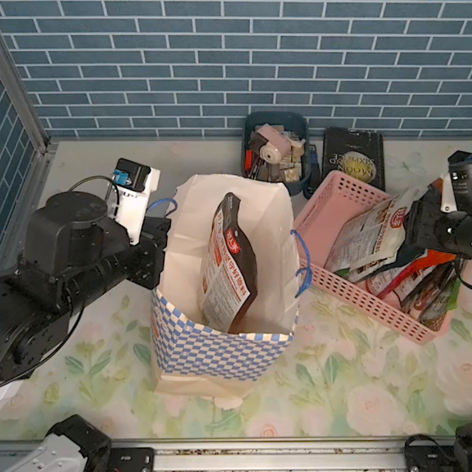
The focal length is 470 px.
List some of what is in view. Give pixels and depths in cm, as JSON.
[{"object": "pink tape roll", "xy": [277, 148], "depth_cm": 111.7}, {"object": "black moon book", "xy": [336, 143], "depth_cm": 122.2}]
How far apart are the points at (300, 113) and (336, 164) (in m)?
0.17
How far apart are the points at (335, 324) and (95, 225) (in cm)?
62.5
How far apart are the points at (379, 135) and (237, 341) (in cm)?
78.1
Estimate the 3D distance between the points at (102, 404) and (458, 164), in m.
0.70
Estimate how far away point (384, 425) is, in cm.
80.2
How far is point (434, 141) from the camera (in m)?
1.26
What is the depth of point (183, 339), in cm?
64.2
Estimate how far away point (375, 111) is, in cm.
121.4
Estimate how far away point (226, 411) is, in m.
0.82
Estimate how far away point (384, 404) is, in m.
0.83
